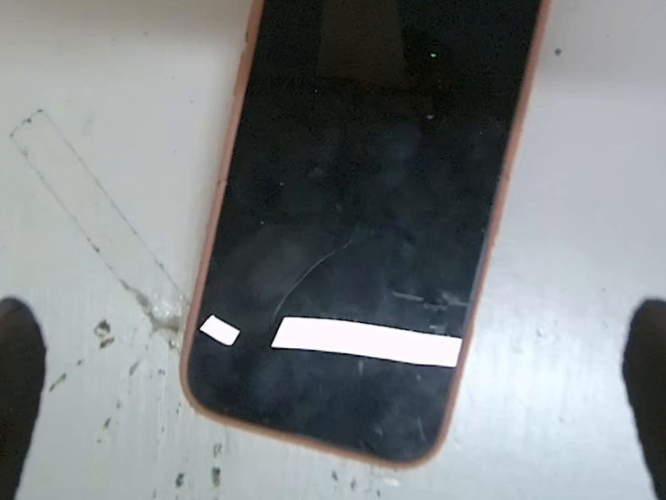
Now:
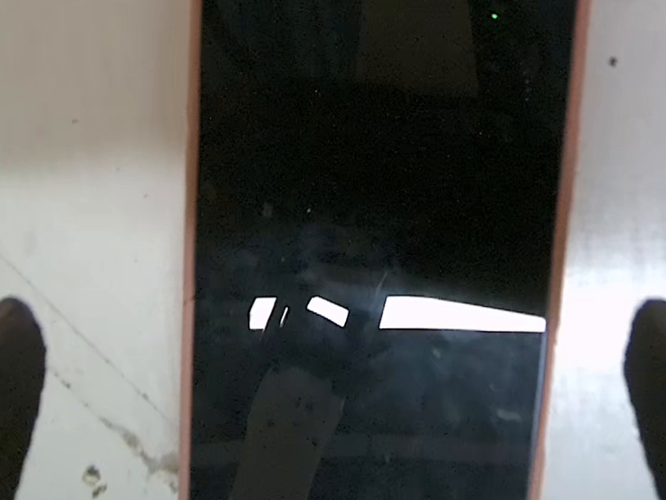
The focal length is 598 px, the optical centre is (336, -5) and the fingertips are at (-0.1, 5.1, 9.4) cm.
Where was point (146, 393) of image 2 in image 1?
[163, 263]
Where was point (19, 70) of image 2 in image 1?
out of view
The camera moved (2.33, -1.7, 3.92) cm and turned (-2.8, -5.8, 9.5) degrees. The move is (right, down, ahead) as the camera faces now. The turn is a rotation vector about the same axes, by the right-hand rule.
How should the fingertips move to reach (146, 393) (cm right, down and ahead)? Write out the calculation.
Same point in image 1: (163, 263)
Lens distortion: small
Without the rotation = (163, 263) rotated by (2.8, 5.8, -9.5) degrees = (271, 243)
Shift in y = 243 − 393 = -150 px
Pixels from centre = 243 − (-5) = 248 px
Depth = (focal length × move down − pixels from centre × move ahead) ÷ shift = (598 × (-1.7) − 248 × 3.92) ÷ (-150) = (-1016.6 − 972.16) ÷ (-150) = -1988.76 ÷ (-150) = 13.3 cm
Right of the camera ≈ -4.2 cm
Down from the camera ≈ 8.3 cm
Offset = (right, down, depth) − fingertips = (-4.2, 8.3, 13.3) − (-0.1, 5.1, 9.4) = (-4.1, 3.2, 3.9) cm
Would the fingertips close on that exact spot? no
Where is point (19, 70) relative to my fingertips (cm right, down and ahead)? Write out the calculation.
Same point in image 1: out of view, so can't triangulate
Estimated depth ≈ 13.3 cm
Right of the camera = (x − centre x) × depth ÷ focal length = (19 − 336) × 13.3 ÷ 598 = -7.1 cm
Down from the camera = (y − centre y) × depth ÷ focal length = (70 − (-5)) × 13.3 ÷ 598 = 1.7 cm
Offset = (right, down, depth) − fingertips = (-7.1, 1.7, 13.3) − (-0.1, 5.1, 9.4) = (-7.0, -3.4, 3.9) cm
Would the fingertips close on that exact spot? no
